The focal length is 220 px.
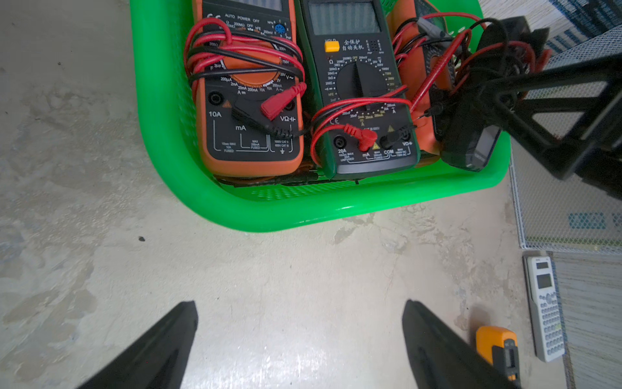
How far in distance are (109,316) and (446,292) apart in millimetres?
391

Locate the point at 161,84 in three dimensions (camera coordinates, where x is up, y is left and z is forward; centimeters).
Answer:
(5.3, 7.6, 11.7)

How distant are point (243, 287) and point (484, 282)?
0.39m

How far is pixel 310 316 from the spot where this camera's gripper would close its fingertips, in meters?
0.15

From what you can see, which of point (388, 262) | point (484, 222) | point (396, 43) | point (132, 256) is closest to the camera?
point (132, 256)

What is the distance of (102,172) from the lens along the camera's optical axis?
0.18 metres

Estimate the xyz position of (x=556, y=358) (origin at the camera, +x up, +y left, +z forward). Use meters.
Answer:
(-0.282, -0.453, 0.388)

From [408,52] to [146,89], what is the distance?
23.5 cm

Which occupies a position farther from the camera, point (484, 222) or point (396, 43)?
point (484, 222)

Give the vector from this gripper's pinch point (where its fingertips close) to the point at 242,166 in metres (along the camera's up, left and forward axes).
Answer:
(0.065, 0.041, 0.053)

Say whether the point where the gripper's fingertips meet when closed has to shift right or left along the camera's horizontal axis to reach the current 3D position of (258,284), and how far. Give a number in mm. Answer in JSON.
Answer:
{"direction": "left", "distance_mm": 44}

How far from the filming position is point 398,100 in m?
0.17

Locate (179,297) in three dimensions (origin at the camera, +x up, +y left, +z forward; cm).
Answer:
(-8.6, 10.4, 18.5)

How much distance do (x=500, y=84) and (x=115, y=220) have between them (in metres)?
0.31

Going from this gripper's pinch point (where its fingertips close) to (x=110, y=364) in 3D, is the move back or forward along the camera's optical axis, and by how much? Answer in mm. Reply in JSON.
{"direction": "back", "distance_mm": 34}

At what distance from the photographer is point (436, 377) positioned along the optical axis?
75mm

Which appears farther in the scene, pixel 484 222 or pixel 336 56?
pixel 484 222

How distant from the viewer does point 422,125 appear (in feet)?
0.70

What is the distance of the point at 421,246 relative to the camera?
12.18 inches

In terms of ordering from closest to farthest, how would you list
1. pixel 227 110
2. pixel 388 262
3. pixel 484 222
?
pixel 227 110 → pixel 388 262 → pixel 484 222

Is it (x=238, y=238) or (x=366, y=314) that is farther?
(x=366, y=314)

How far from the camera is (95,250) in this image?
167 millimetres

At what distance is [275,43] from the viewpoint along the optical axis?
16.2 cm

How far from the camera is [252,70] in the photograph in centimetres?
15.3

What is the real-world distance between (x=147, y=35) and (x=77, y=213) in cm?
13.9

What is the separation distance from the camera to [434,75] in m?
0.21

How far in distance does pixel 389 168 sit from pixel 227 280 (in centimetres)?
17.0
